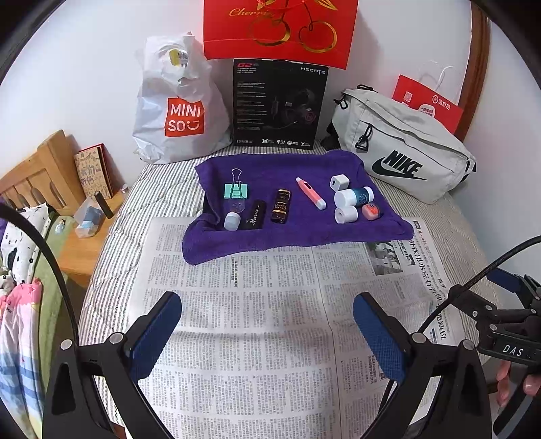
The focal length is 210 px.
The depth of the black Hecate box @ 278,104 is 41.4 centimetres.
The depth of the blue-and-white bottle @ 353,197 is 34.8 centimetres.
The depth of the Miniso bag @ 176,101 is 32.4 centimetres.
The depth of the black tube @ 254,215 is 33.4 centimetres.
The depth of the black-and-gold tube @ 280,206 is 35.1 centimetres.
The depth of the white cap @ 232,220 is 31.3 centimetres.
